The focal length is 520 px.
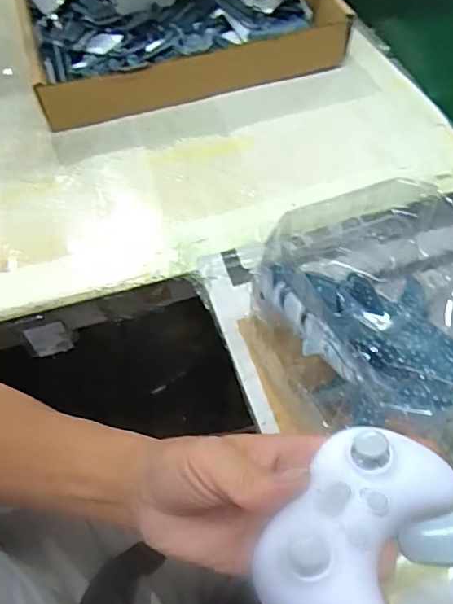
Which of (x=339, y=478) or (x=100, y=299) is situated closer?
(x=339, y=478)

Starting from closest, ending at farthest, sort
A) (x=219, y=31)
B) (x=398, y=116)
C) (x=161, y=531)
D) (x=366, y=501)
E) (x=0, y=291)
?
(x=366, y=501), (x=161, y=531), (x=0, y=291), (x=398, y=116), (x=219, y=31)

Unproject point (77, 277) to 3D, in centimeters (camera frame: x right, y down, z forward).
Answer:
(-13.6, -1.7, 49.7)

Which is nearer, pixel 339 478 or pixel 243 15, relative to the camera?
pixel 339 478

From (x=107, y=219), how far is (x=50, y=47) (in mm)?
261

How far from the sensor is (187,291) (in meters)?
0.538

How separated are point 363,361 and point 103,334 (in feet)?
2.633

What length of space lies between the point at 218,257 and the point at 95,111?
0.919 feet

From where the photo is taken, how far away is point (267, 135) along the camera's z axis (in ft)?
2.072

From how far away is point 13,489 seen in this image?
1.126 ft

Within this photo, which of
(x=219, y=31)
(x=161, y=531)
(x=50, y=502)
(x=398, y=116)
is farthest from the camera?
(x=219, y=31)

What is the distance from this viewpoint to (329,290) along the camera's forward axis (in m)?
0.390

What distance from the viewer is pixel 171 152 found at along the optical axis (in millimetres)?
627

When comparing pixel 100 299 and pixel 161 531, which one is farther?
pixel 100 299

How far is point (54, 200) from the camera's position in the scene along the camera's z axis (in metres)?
0.597

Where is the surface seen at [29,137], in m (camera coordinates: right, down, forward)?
(-0.231, -0.186, 0.673)

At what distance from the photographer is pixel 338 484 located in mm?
229

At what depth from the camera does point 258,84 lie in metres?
0.698

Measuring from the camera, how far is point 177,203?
57.1 centimetres

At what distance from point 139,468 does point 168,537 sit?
0.143ft

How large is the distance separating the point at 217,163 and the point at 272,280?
0.262 metres

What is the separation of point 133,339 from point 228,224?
1.996 feet

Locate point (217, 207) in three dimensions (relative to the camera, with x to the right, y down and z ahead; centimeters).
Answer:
(-0.7, -9.1, 55.3)
